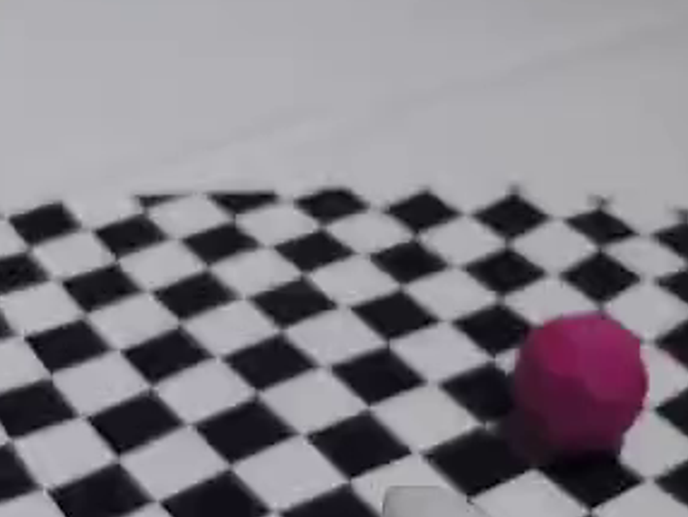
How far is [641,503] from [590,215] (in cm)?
13.2

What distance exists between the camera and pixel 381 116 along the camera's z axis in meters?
0.468

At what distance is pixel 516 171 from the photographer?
436mm

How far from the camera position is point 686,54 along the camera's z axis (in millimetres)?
522

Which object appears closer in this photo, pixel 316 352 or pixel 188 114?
pixel 316 352

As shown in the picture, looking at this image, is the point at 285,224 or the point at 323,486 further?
the point at 285,224

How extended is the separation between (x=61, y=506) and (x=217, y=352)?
0.227 feet

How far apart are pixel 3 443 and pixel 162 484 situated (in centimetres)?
4.4

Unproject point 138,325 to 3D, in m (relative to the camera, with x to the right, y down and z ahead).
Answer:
(-0.056, 0.018, 0.362)

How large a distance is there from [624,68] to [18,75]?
0.237 metres

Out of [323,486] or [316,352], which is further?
[316,352]

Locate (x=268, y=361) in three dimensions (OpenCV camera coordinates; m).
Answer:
(-0.020, 0.027, 0.347)

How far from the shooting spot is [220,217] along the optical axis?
1.348 ft

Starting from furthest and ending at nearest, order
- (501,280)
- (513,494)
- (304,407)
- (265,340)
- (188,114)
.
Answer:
(188,114) → (501,280) → (265,340) → (304,407) → (513,494)

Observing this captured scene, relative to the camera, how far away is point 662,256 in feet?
1.289

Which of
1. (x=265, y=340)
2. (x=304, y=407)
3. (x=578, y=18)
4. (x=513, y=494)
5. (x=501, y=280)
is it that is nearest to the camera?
(x=513, y=494)

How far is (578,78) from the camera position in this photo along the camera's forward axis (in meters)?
0.498

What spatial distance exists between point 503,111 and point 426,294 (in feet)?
0.399

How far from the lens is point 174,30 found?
0.532 meters

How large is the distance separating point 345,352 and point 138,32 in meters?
0.228

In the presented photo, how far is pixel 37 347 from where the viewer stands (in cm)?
35.4

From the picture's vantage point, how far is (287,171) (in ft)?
1.423

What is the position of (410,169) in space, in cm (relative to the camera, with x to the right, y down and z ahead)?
(2.2, -2.9, 43.6)
